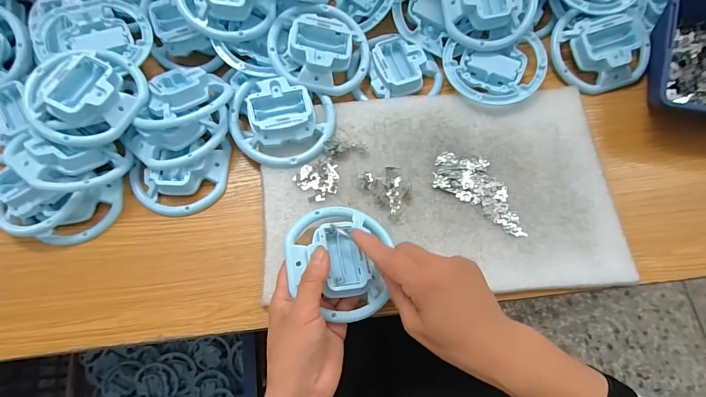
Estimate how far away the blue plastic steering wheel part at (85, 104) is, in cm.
35.8
